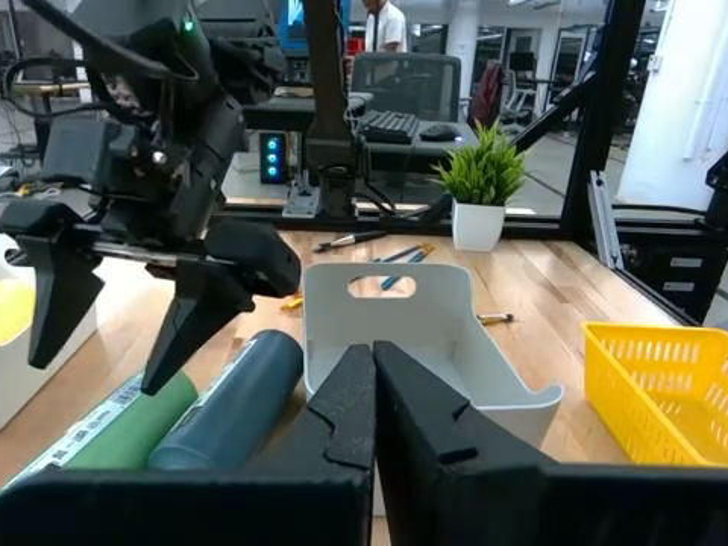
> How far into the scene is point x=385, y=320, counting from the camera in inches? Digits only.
16.6
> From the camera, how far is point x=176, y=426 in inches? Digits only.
10.3
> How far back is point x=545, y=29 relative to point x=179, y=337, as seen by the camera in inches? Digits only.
137.3
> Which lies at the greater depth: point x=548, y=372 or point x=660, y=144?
point x=660, y=144
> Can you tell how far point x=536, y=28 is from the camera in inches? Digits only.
147.4
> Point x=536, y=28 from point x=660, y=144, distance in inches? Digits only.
49.4
